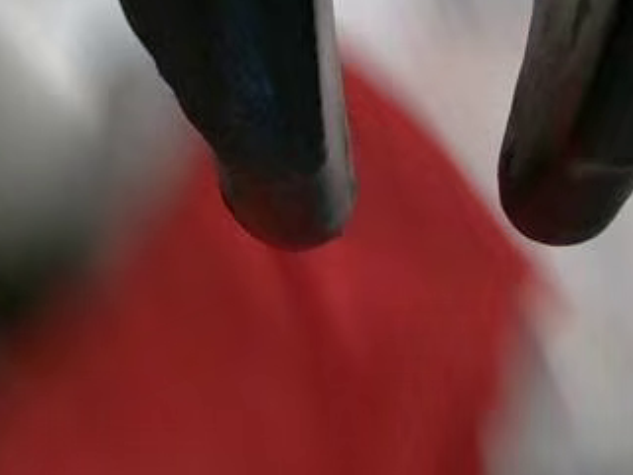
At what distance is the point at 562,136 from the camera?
7.7cm

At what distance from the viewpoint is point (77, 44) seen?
67.2cm

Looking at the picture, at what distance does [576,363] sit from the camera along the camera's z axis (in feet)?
2.595

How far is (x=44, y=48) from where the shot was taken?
26.68 inches

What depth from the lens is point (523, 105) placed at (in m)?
0.089

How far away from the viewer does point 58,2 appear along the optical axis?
65.1cm

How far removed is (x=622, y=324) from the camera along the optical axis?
78.5 centimetres

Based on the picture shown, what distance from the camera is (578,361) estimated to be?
790 mm
